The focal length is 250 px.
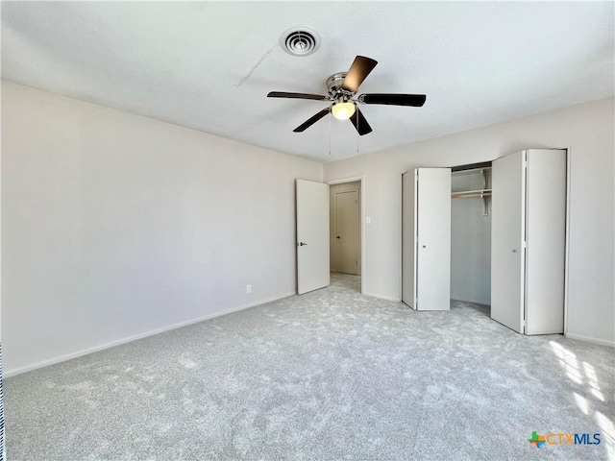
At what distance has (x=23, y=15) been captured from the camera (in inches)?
57.0

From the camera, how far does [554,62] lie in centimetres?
190

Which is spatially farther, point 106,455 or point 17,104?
point 17,104

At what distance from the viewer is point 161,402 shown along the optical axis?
1776 millimetres

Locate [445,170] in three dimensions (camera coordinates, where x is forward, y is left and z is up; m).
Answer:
(3.42, -1.87, 0.81)

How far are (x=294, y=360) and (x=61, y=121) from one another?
3044 millimetres

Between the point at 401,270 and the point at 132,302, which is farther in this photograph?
the point at 401,270

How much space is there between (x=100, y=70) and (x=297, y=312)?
10.5 feet

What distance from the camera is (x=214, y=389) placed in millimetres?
1915

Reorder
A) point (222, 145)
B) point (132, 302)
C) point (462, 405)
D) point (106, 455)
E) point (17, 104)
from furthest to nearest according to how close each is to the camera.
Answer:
point (222, 145) > point (132, 302) > point (17, 104) > point (462, 405) > point (106, 455)

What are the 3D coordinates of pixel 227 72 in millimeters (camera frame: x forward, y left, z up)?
(1987, 631, 1243)

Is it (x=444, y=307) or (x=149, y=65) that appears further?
(x=444, y=307)

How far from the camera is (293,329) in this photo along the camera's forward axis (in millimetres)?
2949

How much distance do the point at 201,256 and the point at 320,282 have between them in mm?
2297

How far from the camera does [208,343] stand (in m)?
2.65

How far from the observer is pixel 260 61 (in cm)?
186

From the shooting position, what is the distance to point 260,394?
1.86m

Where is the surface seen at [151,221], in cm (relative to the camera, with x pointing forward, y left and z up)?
(285, 176, 10)

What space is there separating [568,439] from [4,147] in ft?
14.5

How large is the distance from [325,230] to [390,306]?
1830 millimetres

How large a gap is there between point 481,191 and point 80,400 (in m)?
4.74

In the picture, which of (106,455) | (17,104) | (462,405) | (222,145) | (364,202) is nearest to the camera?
(106,455)

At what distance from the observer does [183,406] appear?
1737 millimetres
